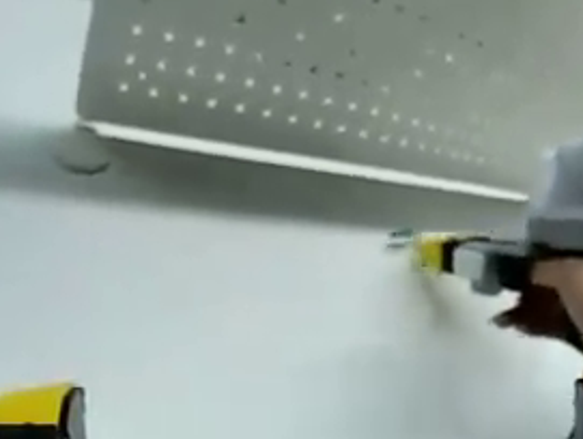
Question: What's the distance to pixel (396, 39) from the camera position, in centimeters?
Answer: Estimated at 37.9 centimetres.

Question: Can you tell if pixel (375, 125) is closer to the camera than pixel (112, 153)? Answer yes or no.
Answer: no

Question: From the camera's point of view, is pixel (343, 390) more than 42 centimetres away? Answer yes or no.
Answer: no

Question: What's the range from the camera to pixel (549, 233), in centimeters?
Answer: Its depth is about 25.7 centimetres.

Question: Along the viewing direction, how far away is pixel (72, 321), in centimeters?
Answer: Depth: 24.0 centimetres.

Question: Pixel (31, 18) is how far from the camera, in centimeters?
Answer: 48.6 centimetres.

